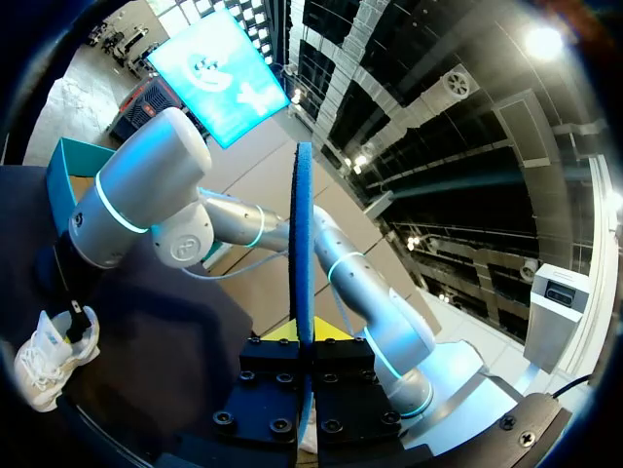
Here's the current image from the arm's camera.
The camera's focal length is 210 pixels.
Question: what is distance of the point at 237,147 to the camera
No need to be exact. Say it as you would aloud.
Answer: Two hundred twenty-four centimetres

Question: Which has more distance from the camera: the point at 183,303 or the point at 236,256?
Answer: The point at 236,256

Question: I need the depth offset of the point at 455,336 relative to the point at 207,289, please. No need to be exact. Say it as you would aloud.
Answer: One hundred fifteen centimetres

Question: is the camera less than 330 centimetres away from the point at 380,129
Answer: No

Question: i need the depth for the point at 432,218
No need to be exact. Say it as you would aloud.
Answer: Six hundred thirty-one centimetres

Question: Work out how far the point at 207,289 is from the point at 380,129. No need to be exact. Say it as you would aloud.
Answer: Six hundred forty-one centimetres

